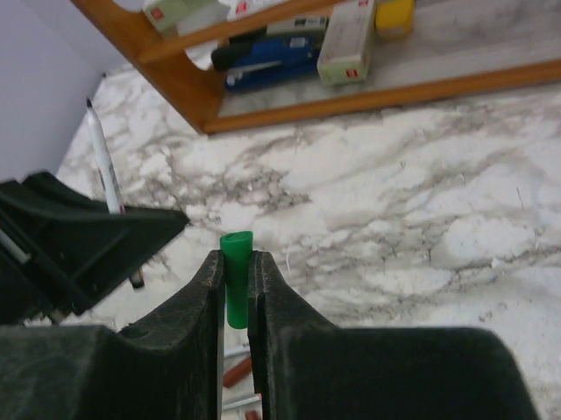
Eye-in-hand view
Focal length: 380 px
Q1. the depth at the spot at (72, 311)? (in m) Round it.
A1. 0.24 metres

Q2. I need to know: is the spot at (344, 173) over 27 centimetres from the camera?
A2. yes

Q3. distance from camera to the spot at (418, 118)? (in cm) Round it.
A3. 43 centimetres

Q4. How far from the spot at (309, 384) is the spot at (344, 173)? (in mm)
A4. 412 millimetres

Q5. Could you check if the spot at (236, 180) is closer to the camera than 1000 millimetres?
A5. yes

